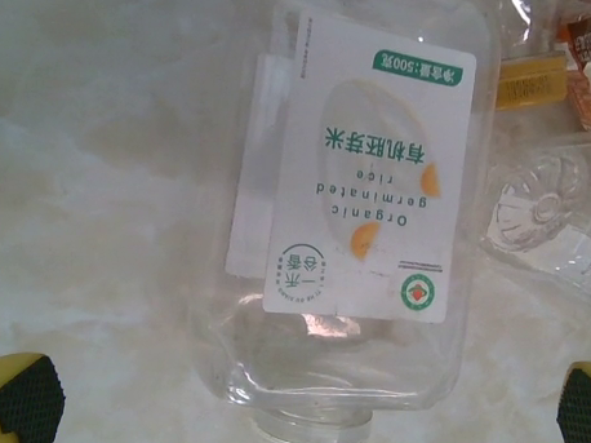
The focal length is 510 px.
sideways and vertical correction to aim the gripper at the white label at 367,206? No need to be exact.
right: 17 mm, then up: 3 mm
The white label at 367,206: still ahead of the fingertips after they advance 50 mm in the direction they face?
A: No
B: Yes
B
